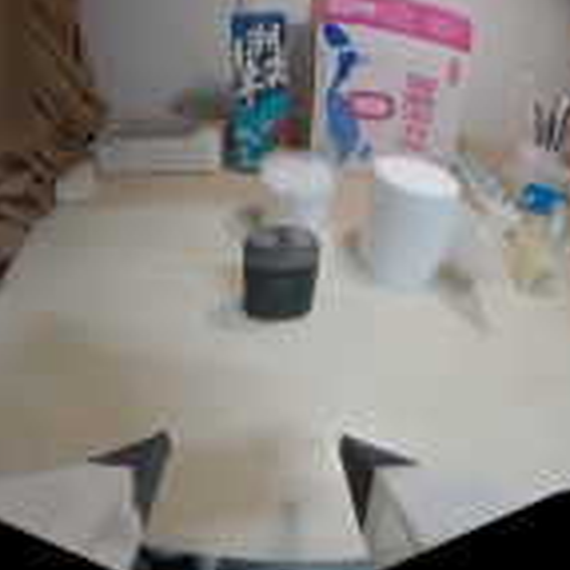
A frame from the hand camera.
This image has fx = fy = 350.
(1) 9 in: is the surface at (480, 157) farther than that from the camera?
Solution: yes
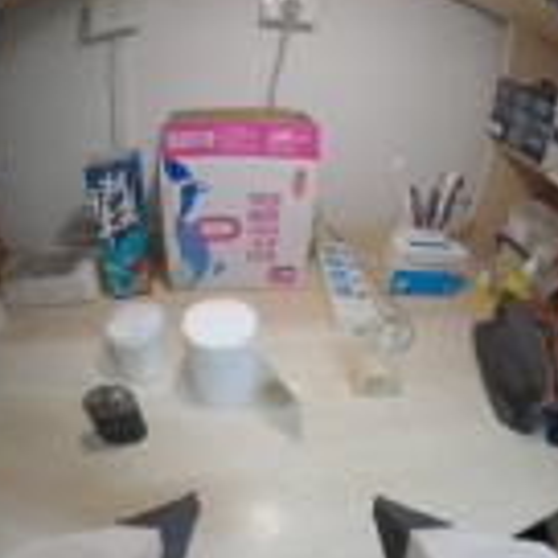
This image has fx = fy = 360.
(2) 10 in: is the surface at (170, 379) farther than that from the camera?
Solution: yes
